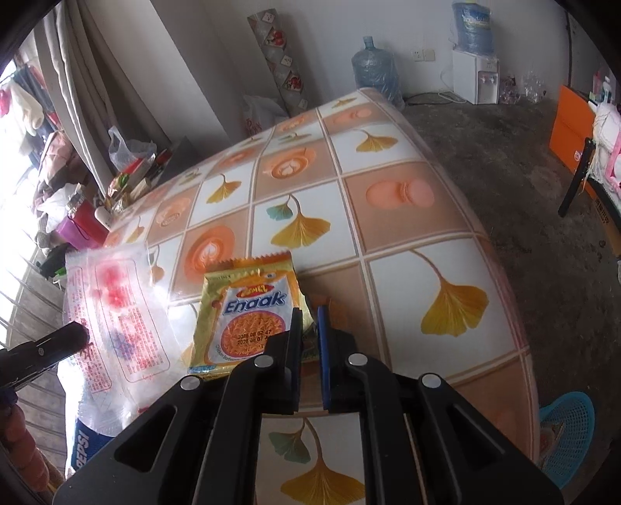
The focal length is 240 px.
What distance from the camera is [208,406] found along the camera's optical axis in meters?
0.06

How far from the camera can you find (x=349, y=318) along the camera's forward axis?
155 mm

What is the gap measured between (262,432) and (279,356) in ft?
0.31

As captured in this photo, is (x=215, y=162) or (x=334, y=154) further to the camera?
(x=215, y=162)

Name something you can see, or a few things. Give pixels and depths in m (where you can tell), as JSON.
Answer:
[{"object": "yellow noodle packet", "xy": [248, 310], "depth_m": 0.146}, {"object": "blue wrapper", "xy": [83, 450]}]

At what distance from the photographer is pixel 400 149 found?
0.23 m

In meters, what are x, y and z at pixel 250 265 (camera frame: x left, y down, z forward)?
(0.043, 0.007, 0.174)

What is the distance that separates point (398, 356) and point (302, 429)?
7.7 cm

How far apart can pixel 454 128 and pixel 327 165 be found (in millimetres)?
1222

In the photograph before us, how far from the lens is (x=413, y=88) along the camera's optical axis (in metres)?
1.25

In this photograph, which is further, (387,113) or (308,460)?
(387,113)

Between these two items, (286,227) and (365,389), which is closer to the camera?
(365,389)

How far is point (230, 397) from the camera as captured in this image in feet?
0.20

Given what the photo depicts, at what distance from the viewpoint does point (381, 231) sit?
0.18 meters

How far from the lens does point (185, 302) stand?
212 millimetres

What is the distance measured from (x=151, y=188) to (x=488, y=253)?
78.9 cm

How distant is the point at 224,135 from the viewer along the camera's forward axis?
3.190ft

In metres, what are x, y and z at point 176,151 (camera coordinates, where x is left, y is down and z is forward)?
(0.499, -0.401, 0.745)
